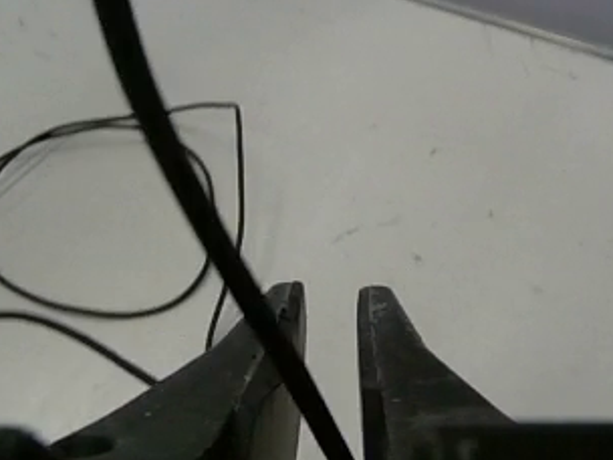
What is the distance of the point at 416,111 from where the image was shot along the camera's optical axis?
1.492 ft

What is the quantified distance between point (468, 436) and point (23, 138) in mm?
424

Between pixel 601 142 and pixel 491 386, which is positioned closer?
pixel 491 386

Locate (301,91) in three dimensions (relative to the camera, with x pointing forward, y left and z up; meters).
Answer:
(0.464, 0.002, 0.081)

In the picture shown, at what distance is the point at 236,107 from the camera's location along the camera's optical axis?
0.45m

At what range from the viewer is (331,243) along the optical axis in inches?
14.81

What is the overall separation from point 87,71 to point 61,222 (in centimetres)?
12.8

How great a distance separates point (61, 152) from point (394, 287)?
7.42 inches

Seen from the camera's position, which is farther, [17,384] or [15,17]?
[15,17]

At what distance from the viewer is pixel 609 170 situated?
423mm

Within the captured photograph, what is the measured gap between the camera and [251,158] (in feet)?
1.38

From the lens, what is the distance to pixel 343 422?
0.31 meters

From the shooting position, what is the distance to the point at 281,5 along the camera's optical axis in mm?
538

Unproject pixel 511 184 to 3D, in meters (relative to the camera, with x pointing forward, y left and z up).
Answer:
(0.412, -0.108, 0.024)

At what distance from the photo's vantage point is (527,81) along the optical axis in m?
0.48

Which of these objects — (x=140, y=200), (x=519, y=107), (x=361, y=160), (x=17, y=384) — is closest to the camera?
(x=17, y=384)

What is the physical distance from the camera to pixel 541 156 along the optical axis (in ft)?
1.41

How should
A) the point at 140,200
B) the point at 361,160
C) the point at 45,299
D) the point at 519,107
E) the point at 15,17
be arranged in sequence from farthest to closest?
the point at 15,17, the point at 519,107, the point at 361,160, the point at 140,200, the point at 45,299

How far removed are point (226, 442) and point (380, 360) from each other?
30 millimetres

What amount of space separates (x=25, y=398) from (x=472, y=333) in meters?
0.18

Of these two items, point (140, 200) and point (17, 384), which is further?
point (140, 200)

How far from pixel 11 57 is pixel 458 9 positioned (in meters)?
0.32

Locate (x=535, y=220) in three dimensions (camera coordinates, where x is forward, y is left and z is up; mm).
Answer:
(391, -115, 5)
